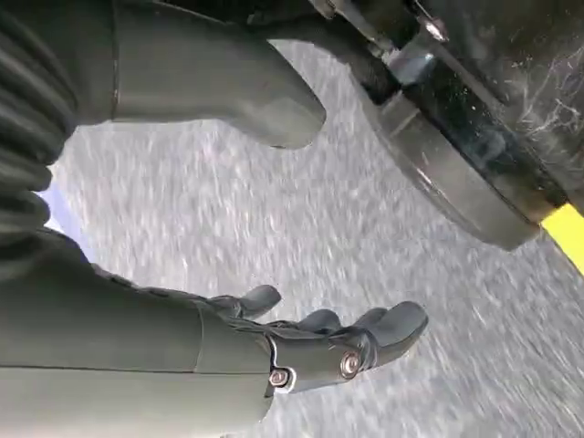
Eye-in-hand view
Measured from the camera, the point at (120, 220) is one hundred twenty-three centimetres away.
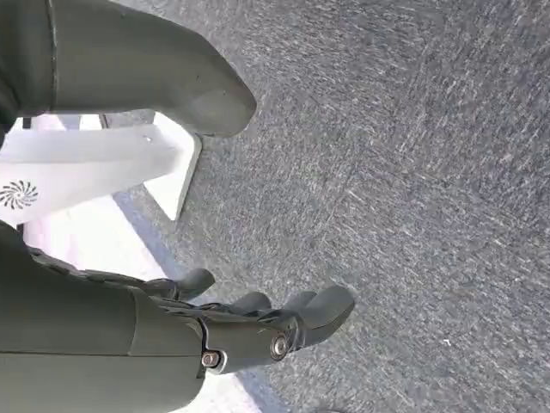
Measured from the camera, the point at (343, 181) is eighty-eight centimetres away.
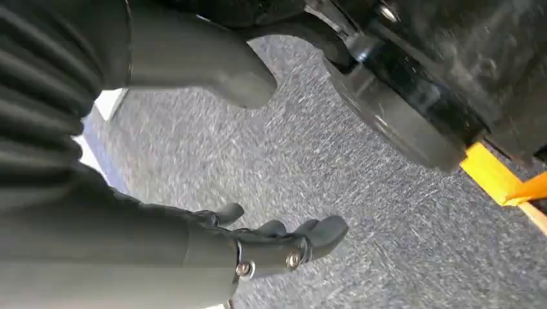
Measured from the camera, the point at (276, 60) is eighty-seven centimetres away.
